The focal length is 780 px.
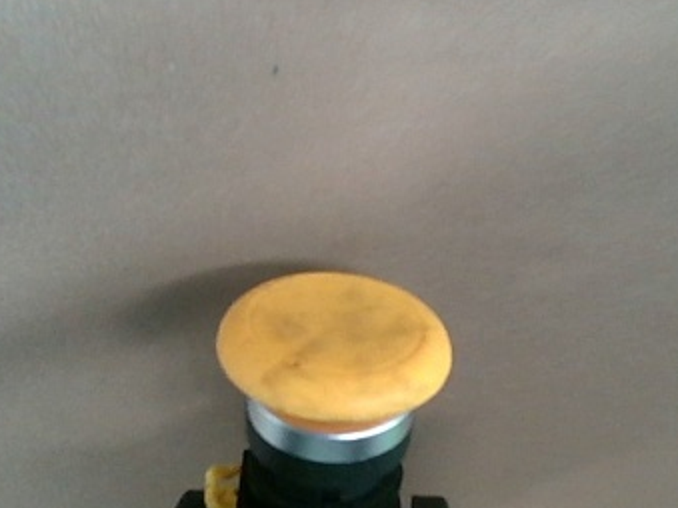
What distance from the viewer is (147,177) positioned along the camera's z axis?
0.478ft

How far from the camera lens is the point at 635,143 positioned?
0.481 feet

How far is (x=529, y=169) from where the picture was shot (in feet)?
0.485

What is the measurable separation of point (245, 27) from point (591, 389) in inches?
4.11

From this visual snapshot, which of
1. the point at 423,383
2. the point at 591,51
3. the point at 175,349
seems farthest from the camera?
the point at 175,349

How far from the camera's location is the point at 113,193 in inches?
5.77

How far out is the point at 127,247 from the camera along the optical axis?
0.151 meters

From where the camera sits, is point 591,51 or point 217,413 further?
point 217,413

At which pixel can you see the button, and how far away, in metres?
(333, 351), 0.122 metres

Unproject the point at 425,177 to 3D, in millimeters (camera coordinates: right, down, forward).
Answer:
(16, -15, 148)

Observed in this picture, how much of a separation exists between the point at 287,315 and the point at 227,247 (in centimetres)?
2.8

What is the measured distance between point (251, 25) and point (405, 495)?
0.108 metres

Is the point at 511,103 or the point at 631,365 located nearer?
the point at 511,103

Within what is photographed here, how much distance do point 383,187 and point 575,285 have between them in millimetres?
45

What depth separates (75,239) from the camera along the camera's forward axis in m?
0.150

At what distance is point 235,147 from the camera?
14.4 cm

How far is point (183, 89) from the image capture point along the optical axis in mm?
140

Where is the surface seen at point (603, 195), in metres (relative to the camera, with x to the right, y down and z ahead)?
(0.052, -0.011, 0.150)
